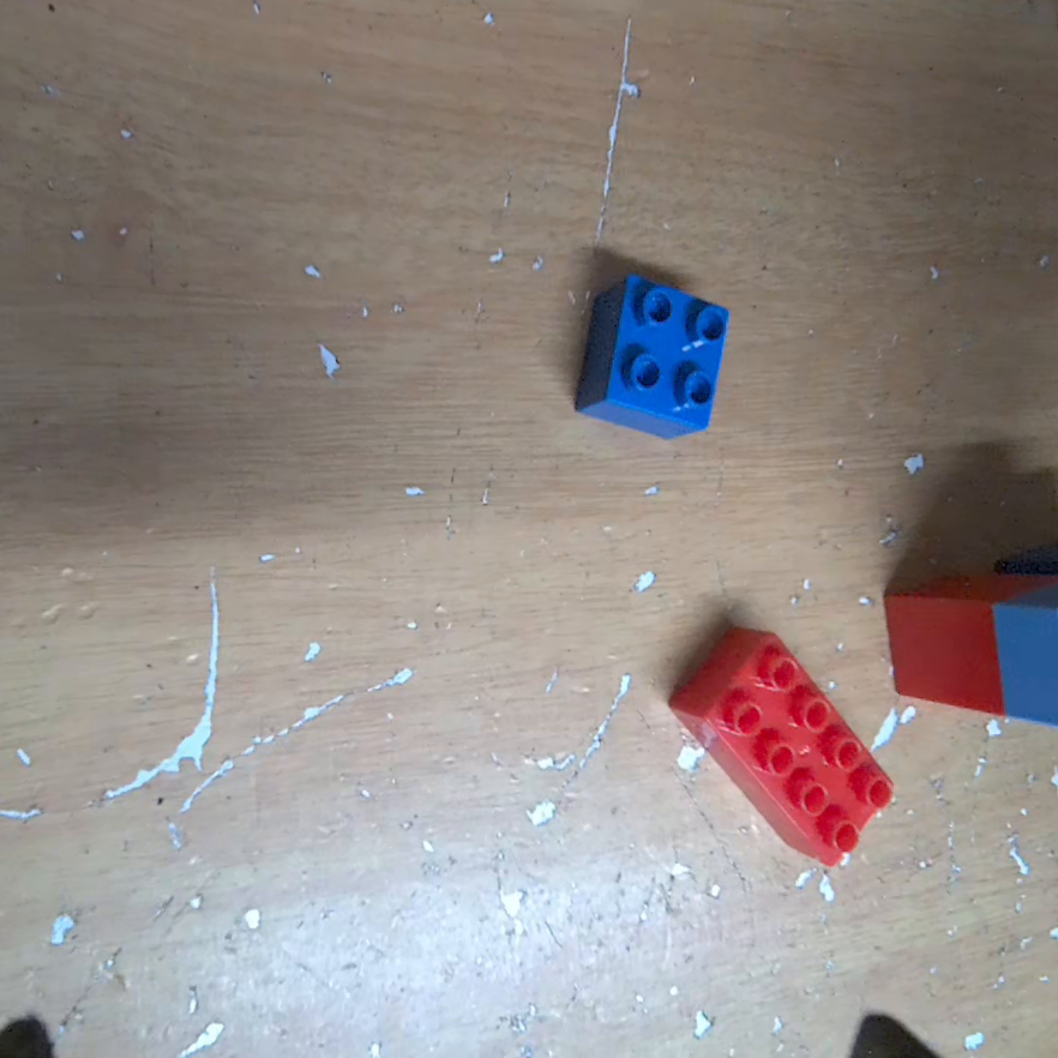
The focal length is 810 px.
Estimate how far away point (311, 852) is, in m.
0.22
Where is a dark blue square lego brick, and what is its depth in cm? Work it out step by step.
Position in the image: (657, 332)
Edge pixels: (588, 343), (718, 370)
Span in pixels = √((718 - 588)² + (370 - 343)²) = 133 px
Physical span ≈ 3.7 cm
Depth = focal length × physical span / span in pixels = 810 × 3.7 / 133 = 22.5 cm
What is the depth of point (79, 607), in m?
0.20
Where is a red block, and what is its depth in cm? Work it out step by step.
Position in the image: (753, 707)
Edge pixels: (709, 657), (859, 830)
Span in pixels = √((859 - 709)² + (830 - 657)²) = 229 px
Physical span ≈ 6.6 cm
Depth = focal length × physical span / span in pixels = 810 × 6.6 / 229 = 23.3 cm
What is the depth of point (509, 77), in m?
0.22
